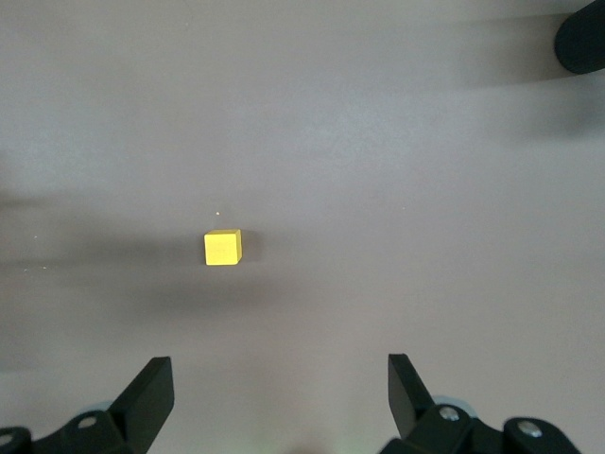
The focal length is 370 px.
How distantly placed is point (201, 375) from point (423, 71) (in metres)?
0.642

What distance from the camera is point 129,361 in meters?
0.652

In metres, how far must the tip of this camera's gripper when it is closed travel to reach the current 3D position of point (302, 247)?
0.460

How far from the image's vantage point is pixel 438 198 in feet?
2.004

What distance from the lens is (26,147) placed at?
1.945 ft

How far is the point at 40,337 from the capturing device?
64.3 centimetres

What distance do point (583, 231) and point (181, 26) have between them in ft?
2.447

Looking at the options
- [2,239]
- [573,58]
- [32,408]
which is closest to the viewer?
[573,58]

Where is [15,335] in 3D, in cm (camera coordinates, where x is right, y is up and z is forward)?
(-51.3, -18.9, 64.2)

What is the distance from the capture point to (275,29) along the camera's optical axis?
0.569 m

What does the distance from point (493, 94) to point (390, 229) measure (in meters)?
0.273

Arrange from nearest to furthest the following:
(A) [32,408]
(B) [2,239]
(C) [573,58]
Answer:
(C) [573,58], (B) [2,239], (A) [32,408]

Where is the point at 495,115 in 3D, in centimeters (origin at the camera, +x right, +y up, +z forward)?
(31.1, 18.3, 59.1)

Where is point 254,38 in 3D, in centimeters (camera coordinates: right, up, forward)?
(-7.9, 29.9, 57.1)

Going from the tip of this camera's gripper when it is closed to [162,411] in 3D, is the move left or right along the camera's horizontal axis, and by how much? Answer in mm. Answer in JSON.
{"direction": "left", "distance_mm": 45}

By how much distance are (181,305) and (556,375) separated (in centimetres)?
68.6

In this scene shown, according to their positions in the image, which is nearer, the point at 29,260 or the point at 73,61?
the point at 73,61

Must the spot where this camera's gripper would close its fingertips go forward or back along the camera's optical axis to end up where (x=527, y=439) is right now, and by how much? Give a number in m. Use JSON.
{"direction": "back", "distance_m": 0.071}

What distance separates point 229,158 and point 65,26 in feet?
1.057

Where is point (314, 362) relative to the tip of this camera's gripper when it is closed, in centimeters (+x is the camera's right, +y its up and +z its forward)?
(2.8, -18.1, 49.1)

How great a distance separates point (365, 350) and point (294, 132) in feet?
1.302

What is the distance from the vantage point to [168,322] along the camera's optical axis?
641mm

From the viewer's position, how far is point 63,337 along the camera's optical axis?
0.644 m

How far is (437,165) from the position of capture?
0.603m

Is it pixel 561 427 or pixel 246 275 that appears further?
pixel 561 427

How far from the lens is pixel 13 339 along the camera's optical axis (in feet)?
2.110
